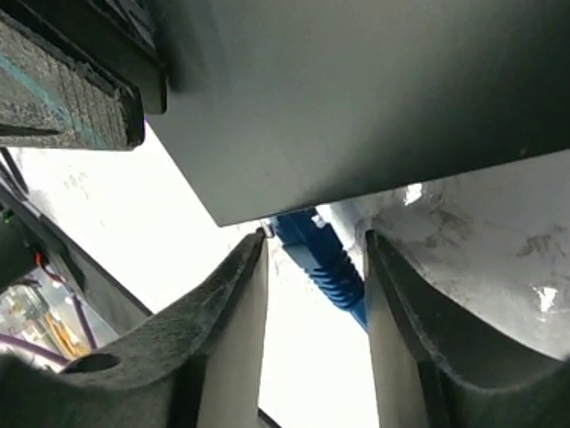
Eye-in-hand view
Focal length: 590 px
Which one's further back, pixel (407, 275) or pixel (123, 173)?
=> pixel (123, 173)
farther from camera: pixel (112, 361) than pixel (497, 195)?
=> no
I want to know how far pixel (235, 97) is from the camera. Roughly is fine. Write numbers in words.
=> one hundred five millimetres
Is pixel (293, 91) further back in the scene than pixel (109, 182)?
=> no
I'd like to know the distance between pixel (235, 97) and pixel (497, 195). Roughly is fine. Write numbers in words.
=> fifty-one millimetres
